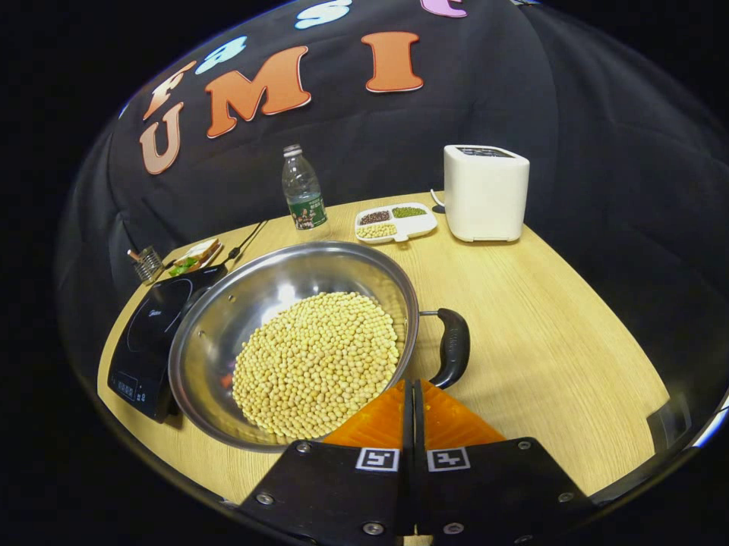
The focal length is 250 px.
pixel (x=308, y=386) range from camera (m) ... 0.205
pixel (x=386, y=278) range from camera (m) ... 0.240
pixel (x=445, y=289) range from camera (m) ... 0.291
